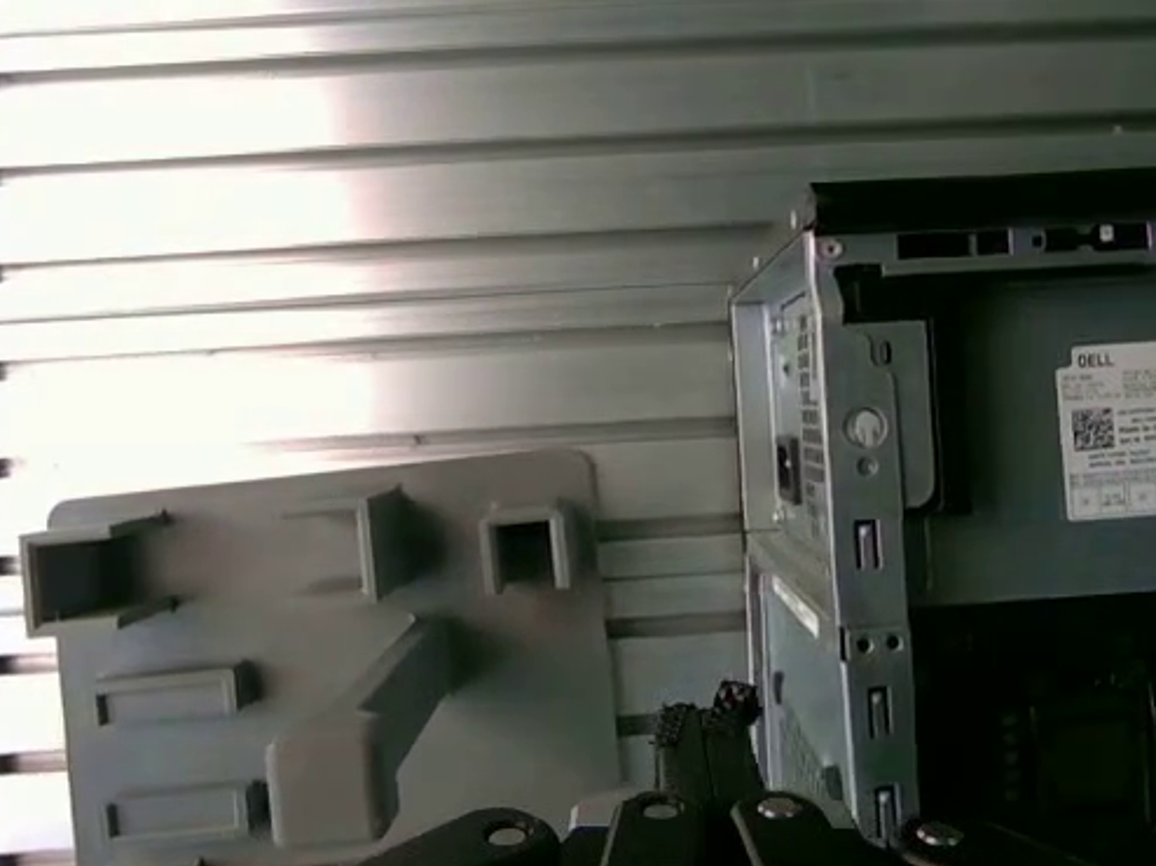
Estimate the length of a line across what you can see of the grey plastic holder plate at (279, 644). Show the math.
True size ≈ 21.7 cm
Opposite edges: (66, 711), (605, 633)
Size in the image = √((605 - 66)² + (711 - 633)²) = 545 px
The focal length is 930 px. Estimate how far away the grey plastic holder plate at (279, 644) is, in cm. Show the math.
Distance = focal length · true size / size in the image = 930 · 21.7 / 545 = 37.0 cm
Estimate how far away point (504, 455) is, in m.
0.375
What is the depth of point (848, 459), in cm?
21.1
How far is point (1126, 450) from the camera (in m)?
0.226
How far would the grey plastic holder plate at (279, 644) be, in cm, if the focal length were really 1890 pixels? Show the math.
Distance = focal length · true size / size in the image = 1890 · 21.7 / 545 = 75.3 cm
